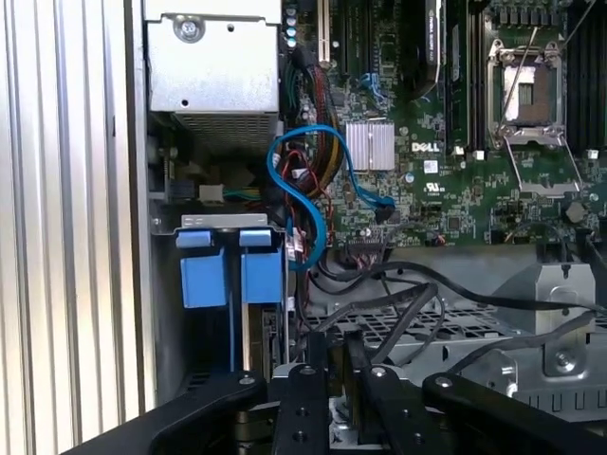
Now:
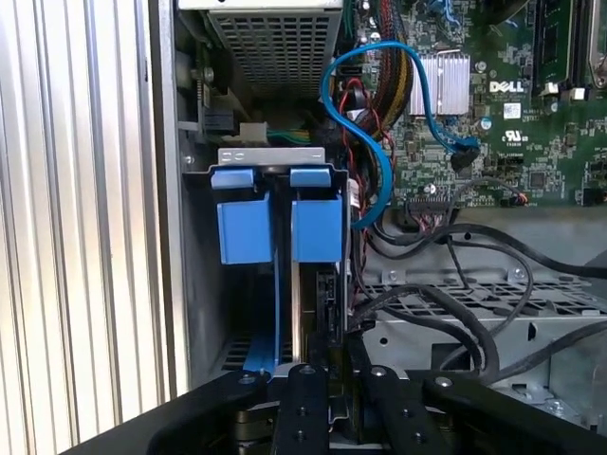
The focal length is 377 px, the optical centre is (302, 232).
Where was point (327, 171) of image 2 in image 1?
[269, 232]
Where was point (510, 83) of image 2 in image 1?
[428, 144]
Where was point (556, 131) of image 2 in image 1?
[466, 183]
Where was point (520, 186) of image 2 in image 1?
[440, 228]
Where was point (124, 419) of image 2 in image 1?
hidden
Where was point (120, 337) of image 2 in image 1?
[84, 374]
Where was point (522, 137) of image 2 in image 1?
[440, 188]
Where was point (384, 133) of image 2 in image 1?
[322, 190]
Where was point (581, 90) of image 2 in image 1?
[481, 152]
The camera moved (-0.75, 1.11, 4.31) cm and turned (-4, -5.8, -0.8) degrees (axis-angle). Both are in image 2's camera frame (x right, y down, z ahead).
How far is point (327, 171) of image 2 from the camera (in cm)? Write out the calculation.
In image 1: (269, 232)
Lens distortion: small
With the camera's turn undone = (269, 232) rotated by (4, 5.8, 0.8) degrees = (307, 205)
Parallax in y = 205 - 171 = 34 px
Pixels from centre = 205 - 232 = -27 px
Depth = (focal length · move down - pixels from centre · move ahead) / parallax = (377 · 1.11 - (-27) · 4.31) / 34 = (418.47 - (-116.37)) / 34 = 534.84 / 34 = 15.7 cm
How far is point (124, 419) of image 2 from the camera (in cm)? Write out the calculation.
In image 1: hidden, so can't triangulate
Depth by eye ≈ 32.0 cm
